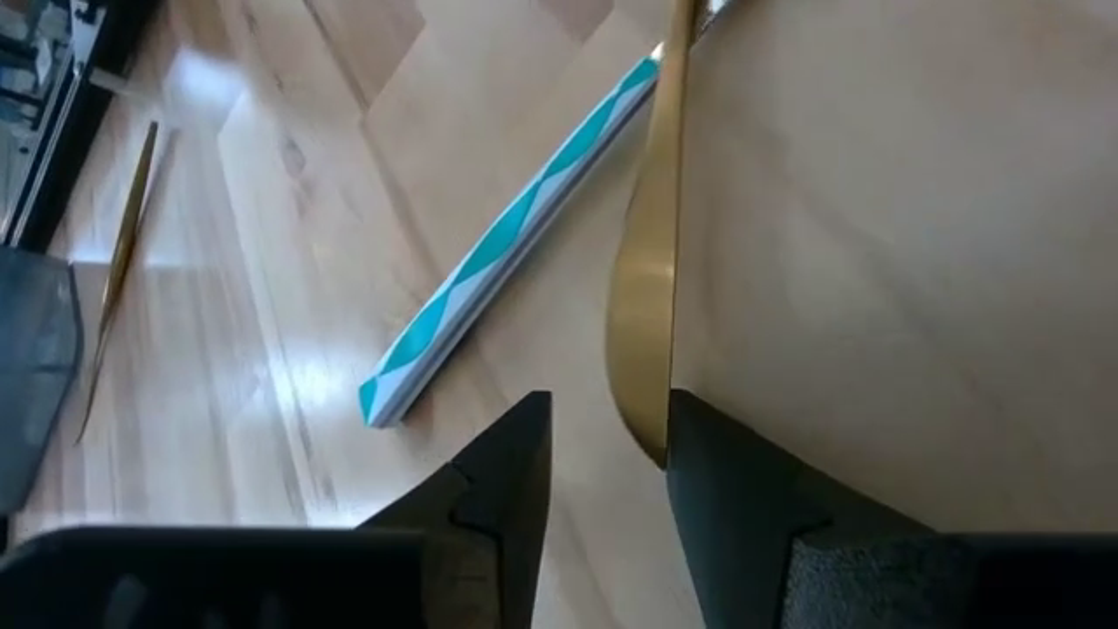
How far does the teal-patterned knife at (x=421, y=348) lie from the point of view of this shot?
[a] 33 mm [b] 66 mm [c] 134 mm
c
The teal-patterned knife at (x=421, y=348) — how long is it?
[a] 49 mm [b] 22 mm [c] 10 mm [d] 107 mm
d
